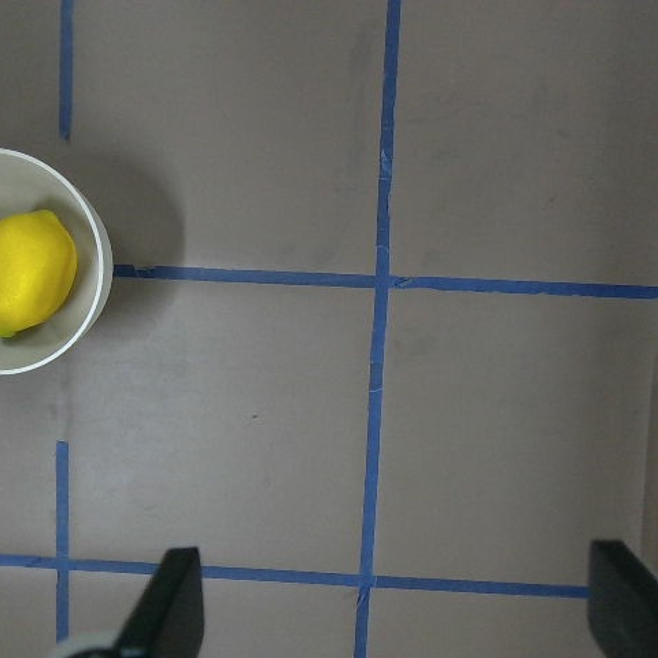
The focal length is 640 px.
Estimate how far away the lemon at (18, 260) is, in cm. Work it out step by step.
Real size ≈ 7.4 cm
Opposite edges: (0, 221), (45, 320)
Apparent size = √((45 - 0)² + (320 - 221)²) = 109 px
Distance from the camera = focal length × real size / apparent size = 640 × 7.4 / 109 = 43.4 cm
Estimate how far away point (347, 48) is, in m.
0.47
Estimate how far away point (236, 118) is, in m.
0.48
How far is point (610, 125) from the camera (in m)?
0.47
